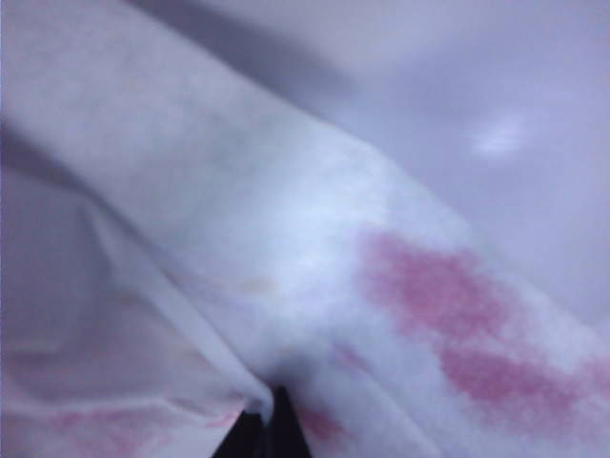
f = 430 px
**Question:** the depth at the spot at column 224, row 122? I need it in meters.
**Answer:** Maybe 0.095 m.

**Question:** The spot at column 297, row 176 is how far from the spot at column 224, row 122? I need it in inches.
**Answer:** Just about 0.8 in.

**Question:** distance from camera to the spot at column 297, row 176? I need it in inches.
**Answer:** That's 3.9 in.

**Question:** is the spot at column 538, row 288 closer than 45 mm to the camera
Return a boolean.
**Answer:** False

